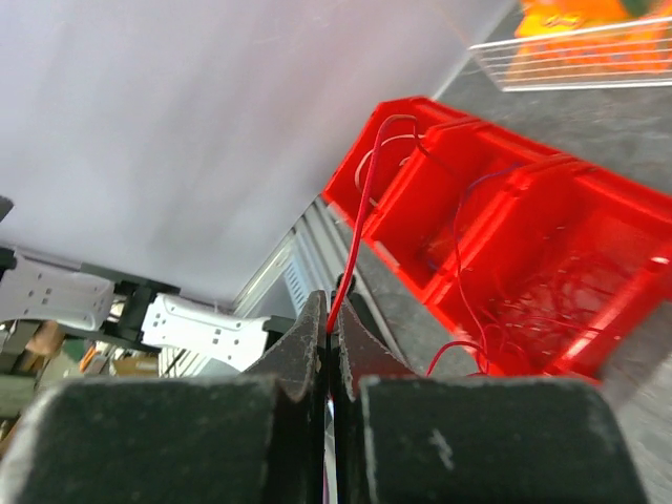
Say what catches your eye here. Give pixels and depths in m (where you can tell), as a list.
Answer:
- red bin (441, 179): 0.431 m
- red cable (359, 215)

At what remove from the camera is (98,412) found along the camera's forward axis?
3.2 centimetres

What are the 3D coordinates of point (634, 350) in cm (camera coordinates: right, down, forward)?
(22.6, 7.3, 30.5)

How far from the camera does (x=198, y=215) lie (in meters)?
0.640

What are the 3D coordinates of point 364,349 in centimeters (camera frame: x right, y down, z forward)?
(0.7, 2.2, 9.3)

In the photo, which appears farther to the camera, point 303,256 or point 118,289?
point 303,256

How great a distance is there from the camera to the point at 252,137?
58.1 cm

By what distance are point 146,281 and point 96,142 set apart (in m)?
0.191

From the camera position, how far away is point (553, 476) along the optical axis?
0.097ft

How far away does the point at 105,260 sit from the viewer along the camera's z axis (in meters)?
0.641

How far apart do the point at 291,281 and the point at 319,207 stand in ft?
0.426

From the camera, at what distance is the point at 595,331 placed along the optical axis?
0.847 ft

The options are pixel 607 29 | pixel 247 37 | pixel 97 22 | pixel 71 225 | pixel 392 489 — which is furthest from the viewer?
pixel 71 225

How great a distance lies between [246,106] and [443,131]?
10.94 inches

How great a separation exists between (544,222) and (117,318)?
19.35 inches

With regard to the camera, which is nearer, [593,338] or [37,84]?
[593,338]

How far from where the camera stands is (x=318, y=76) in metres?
0.554

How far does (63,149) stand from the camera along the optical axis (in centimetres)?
51.6
